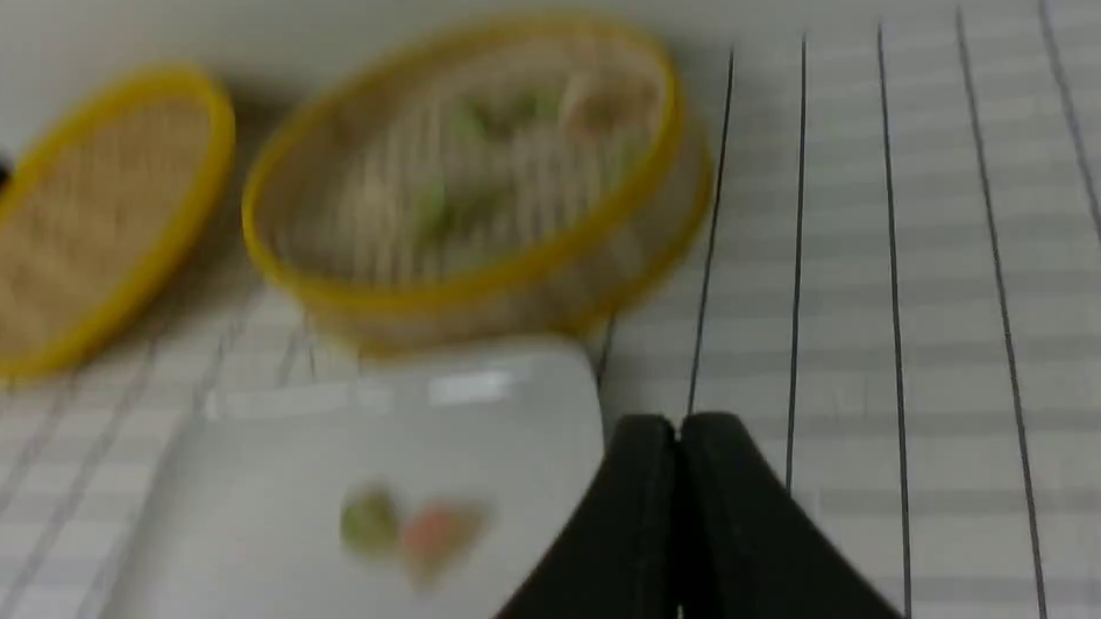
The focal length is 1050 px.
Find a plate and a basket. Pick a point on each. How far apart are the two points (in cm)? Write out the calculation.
Plate: pixel (470, 425), depth: about 49.6 cm
Basket: pixel (403, 300), depth: about 50.3 cm
Difference across the image: about 6.7 cm
Depth difference = 50.3 - 49.6 = 0.7 cm
Straight-line distance = sqrt(difference across the image^2 + depth difference^2) = sqrt(6.7^2 + 0.7^2) = 6.7 cm
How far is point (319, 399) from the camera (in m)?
0.533
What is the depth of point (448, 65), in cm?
67.2
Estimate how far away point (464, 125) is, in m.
0.634
